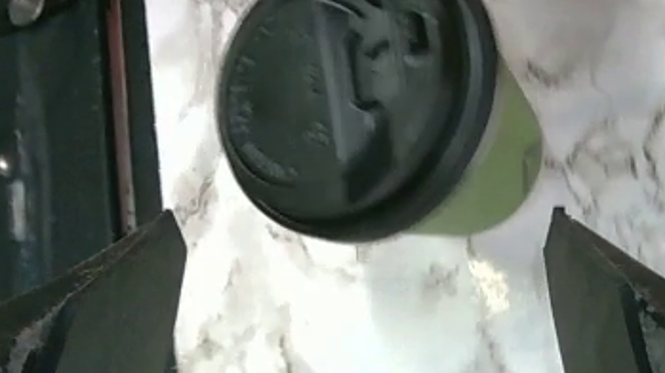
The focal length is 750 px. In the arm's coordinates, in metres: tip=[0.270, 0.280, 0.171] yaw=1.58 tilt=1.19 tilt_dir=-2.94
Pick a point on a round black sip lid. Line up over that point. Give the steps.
Round black sip lid: at (359, 71)
Going straight down, the gripper lands at: (550, 295)
Error right in the picture ≈ -0.021 m
Error up in the picture ≈ 0.053 m
Picture right, in the arm's axes = (cos(yaw), sin(yaw)) = (cos(1.58), sin(1.58)) = (-0.009, 1.000)
Picture up, in the arm's axes = (-sin(yaw), cos(yaw)) = (-1.000, -0.009)
Move = error right · picture right + error up · picture up = -0.021 · (-0.009, 1.000) + 0.053 · (-1.000, -0.009) = (-0.053, -0.021) m
Goal = tip + move = (0.270, 0.280) + (-0.053, -0.021) = (0.217, 0.259) m
Length of the move = √((-0.053)² + (-0.021)²) = 0.057 m
Already lined up (within 0.02 m)? 0.057 ≥ 0.02, so no
